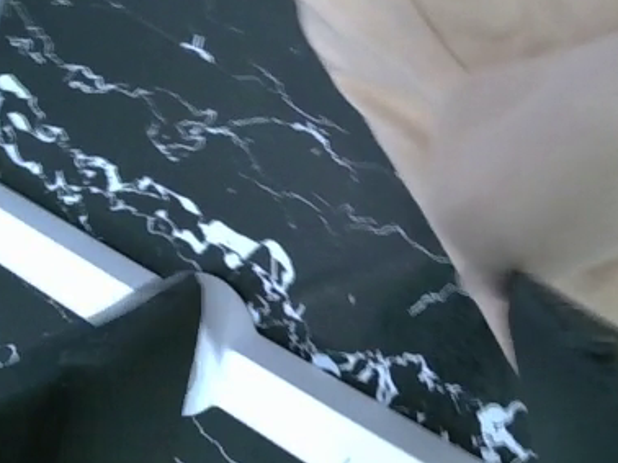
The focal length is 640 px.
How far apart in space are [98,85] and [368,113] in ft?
0.489

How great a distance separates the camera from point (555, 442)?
0.374 feet

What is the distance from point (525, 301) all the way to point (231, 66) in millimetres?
177

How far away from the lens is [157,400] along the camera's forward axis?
12.0 centimetres

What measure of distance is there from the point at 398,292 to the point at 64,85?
0.198 meters

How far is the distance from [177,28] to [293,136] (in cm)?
7.5

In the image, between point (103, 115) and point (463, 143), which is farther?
point (103, 115)

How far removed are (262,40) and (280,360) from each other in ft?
0.432

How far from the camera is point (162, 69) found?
0.945 ft

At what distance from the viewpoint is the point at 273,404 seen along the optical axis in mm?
260

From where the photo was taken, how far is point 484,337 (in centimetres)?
23.0

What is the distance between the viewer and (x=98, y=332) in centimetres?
10.6

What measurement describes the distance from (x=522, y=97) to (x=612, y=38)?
0.102 feet

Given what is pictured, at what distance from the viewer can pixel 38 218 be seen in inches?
13.18

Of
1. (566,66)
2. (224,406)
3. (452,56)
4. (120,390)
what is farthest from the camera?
(224,406)

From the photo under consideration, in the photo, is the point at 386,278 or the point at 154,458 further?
the point at 386,278

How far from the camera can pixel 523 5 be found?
0.193 metres

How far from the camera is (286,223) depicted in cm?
26.8

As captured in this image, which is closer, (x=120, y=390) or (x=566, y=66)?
(x=120, y=390)

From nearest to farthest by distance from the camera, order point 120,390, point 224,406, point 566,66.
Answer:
1. point 120,390
2. point 566,66
3. point 224,406

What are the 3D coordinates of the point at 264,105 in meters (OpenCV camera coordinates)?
(-0.018, -0.052, 0.263)

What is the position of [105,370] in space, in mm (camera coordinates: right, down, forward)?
(-29, 20, 96)

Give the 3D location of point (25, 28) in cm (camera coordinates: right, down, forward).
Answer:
(-14.3, -10.3, 33.1)
